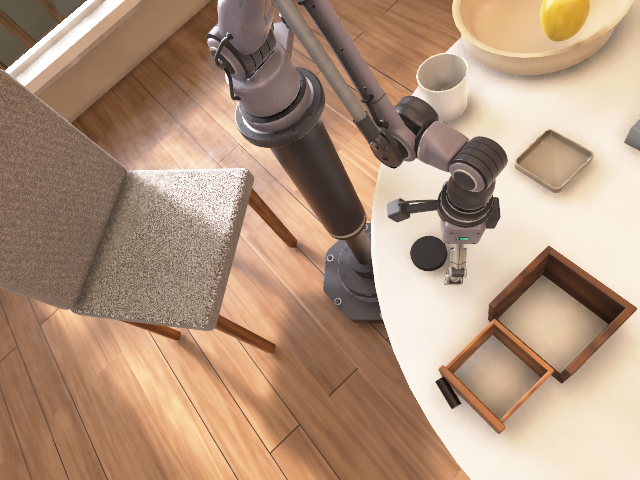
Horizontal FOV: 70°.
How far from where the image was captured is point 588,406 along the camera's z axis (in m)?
0.614

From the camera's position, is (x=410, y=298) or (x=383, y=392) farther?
(x=383, y=392)

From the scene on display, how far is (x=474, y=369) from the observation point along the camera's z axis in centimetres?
67.7

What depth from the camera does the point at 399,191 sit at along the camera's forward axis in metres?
0.838

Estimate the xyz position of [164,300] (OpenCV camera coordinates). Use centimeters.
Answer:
(-41.7, 16.2, 121.4)

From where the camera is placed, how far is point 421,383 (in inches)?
27.22

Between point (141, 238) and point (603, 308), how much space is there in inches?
45.65

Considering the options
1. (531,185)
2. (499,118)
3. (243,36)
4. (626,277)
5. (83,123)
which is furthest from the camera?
(83,123)

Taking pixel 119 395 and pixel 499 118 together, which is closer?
pixel 499 118

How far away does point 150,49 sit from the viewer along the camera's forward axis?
2.515 meters

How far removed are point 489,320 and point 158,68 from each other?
2341 mm

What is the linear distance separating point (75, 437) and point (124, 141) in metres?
1.376

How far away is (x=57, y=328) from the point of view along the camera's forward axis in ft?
6.328

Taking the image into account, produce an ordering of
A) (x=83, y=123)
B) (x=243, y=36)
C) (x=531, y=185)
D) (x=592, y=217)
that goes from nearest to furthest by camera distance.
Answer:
(x=243, y=36) < (x=592, y=217) < (x=531, y=185) < (x=83, y=123)

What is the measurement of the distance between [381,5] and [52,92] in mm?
1714

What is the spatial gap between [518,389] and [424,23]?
1789 mm

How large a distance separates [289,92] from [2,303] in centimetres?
202.7

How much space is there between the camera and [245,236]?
5.981 ft

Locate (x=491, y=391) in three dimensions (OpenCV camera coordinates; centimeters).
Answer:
(24.9, 22.0, 65.8)

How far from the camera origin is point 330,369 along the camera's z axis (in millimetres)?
1499

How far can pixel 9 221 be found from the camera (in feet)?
3.605

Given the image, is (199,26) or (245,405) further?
(199,26)

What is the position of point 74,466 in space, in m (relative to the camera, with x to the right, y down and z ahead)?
(-0.889, 0.820, 1.641)
